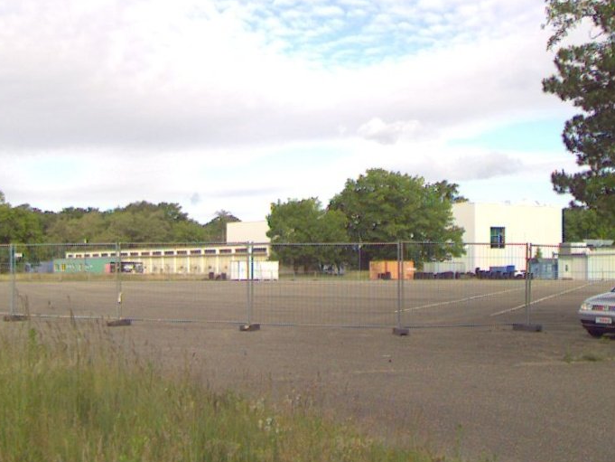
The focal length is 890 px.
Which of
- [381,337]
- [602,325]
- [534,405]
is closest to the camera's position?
[534,405]

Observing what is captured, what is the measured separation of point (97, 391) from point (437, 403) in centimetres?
407

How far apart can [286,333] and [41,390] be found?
38.7ft

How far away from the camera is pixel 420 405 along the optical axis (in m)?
9.82

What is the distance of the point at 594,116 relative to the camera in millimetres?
23917

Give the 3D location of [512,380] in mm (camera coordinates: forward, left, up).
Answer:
(11617, -2585, -1836)

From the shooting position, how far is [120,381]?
7.74 metres

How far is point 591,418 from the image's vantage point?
9055 millimetres

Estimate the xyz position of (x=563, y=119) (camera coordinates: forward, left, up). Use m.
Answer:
(24.45, -6.72, 2.85)

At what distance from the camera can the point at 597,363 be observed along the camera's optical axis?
14.2 m

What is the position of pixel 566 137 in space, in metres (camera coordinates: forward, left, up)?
(26.60, -7.43, 2.57)

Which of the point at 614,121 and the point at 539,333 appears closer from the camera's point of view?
the point at 539,333

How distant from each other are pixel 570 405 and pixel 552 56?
54.5 feet

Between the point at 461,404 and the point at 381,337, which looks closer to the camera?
the point at 461,404

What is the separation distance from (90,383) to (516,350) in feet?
32.2

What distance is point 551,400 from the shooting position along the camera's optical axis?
992cm

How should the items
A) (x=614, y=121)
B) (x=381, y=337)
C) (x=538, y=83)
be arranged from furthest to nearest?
(x=538, y=83)
(x=614, y=121)
(x=381, y=337)

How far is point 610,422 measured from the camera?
29.1ft

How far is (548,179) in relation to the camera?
24.1 meters

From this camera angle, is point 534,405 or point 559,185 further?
point 559,185

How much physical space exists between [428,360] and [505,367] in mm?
1372

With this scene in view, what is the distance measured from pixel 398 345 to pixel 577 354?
3065 millimetres

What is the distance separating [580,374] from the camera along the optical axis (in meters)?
12.4
